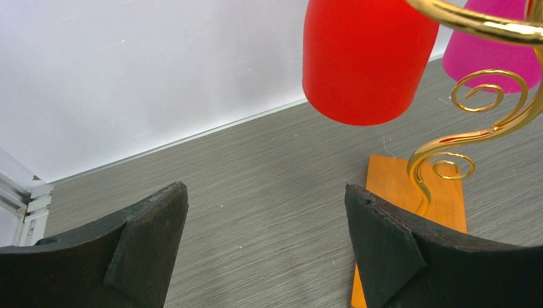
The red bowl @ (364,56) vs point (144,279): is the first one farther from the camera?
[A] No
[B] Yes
B
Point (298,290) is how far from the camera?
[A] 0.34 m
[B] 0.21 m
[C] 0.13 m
A
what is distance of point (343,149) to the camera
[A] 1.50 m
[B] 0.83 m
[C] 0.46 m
C
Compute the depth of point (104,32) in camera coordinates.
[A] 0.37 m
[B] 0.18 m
A
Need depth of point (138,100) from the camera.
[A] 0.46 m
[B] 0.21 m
A
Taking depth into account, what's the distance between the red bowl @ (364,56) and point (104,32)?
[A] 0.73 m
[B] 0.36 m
B
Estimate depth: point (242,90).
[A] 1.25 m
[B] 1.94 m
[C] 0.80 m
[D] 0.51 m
D
